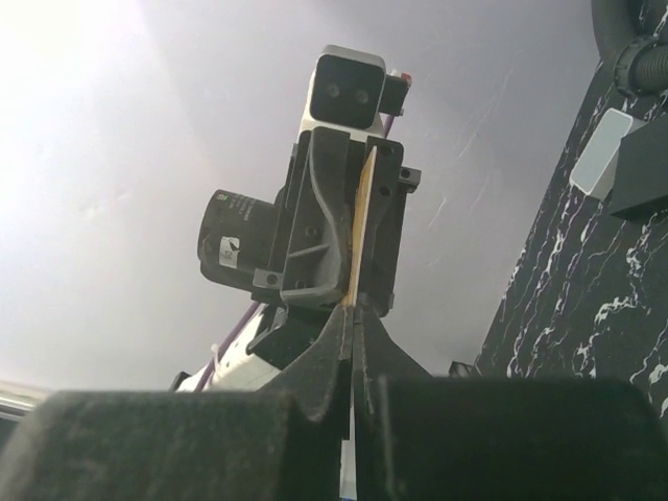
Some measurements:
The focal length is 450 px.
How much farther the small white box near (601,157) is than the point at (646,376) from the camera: 5 inches.
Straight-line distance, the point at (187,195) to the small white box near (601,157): 25 inches.
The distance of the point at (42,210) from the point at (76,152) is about 5 inches.
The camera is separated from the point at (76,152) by 30 inches.
